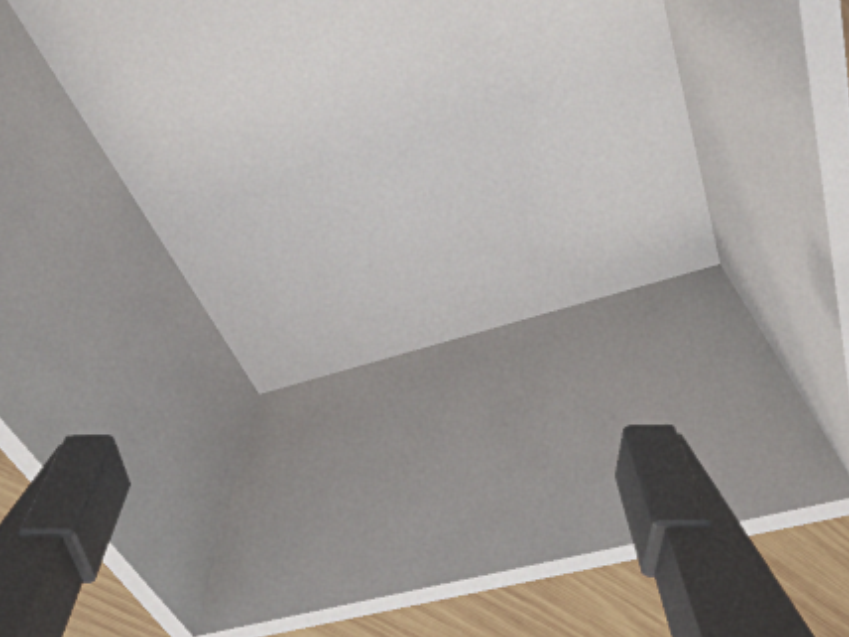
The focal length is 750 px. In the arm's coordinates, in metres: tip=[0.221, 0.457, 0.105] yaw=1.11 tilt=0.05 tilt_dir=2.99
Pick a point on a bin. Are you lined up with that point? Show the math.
Bin: at (367, 159)
Spot straight below the gripper: (391, 176)
Gap right in the picture ≈ -0.006 m
Gap up in the picture ≈ 0.006 m
Picture right, in the arm's axes = (cos(yaw), sin(yaw)) = (cos(1.11), sin(1.11)) = (0.445, 0.896)
Picture up, in the arm's axes = (-sin(yaw), cos(yaw)) = (-0.896, 0.445)
Move = gap right · picture right + gap up · picture up = -0.006 · (0.445, 0.896) + 0.006 · (-0.896, 0.445) = (-0.008, -0.003) m
Target = tip + move = (0.221, 0.457) + (-0.008, -0.003) = (0.213, 0.454) m
Distance to move = √((-0.008)² + (-0.003)²) = 0.009 m
Lined up (within 0.02 m)? 0.009 < 0.02, so yes
